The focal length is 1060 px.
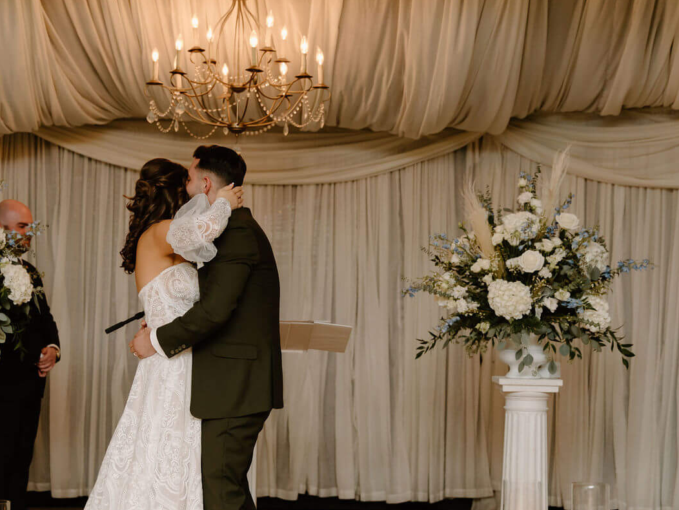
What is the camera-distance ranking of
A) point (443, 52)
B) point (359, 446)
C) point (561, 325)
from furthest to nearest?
point (359, 446), point (443, 52), point (561, 325)

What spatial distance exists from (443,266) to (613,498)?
2684mm

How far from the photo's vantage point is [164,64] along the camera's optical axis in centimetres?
635

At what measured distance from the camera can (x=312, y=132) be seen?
758 centimetres

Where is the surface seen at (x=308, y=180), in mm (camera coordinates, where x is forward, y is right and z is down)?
(7575, -226, -532)

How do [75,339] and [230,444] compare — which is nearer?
[230,444]

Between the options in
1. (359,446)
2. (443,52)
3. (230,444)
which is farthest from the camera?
(359,446)

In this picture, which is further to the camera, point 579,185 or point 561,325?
point 579,185

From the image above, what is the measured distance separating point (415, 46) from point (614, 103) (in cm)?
139

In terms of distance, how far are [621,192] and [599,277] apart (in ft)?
7.92

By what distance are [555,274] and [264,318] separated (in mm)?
1479

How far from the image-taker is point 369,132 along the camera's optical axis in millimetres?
7622

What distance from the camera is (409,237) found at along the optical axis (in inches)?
300

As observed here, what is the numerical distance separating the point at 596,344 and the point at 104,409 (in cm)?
367

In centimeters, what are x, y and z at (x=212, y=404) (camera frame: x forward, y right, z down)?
(410, -49, 58)

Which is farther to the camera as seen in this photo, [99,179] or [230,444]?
[99,179]

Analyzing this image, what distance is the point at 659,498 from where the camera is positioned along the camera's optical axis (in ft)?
22.5

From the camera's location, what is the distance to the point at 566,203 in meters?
5.03

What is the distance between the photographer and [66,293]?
7.38 m

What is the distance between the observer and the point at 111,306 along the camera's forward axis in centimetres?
744

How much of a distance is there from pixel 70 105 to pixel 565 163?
326 centimetres

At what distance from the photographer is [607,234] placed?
287 inches

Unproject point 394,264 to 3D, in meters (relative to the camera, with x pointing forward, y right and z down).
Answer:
(7.63, 0.39, 0.07)
